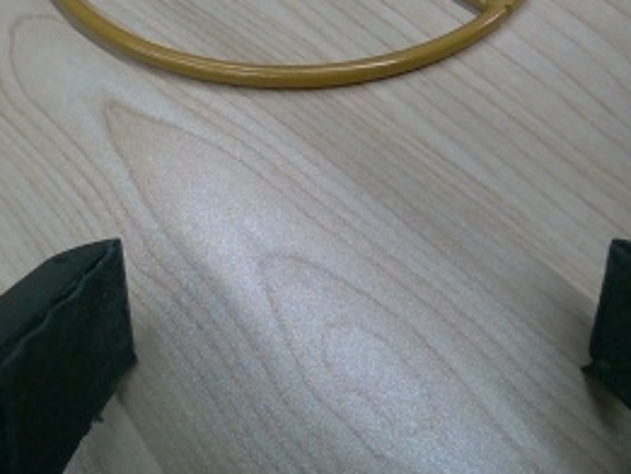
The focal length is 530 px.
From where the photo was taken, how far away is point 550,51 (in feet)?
0.446

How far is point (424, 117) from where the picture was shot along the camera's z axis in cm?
12.7

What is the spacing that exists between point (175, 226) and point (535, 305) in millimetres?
77

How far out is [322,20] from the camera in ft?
0.468

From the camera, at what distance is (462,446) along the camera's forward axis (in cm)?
9.4

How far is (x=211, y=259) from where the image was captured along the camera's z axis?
0.111 metres

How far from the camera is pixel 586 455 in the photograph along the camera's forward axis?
0.093 meters

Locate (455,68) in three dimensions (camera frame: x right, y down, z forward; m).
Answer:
(0.036, -0.043, 0.134)

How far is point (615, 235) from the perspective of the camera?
11.2 cm

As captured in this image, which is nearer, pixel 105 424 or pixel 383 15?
pixel 105 424

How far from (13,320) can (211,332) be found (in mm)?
45

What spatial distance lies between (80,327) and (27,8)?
4.64 inches

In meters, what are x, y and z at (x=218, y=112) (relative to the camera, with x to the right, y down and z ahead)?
(-0.024, -0.031, 0.129)

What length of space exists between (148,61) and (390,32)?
6.4cm

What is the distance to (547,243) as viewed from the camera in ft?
0.366

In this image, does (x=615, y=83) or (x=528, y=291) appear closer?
(x=528, y=291)
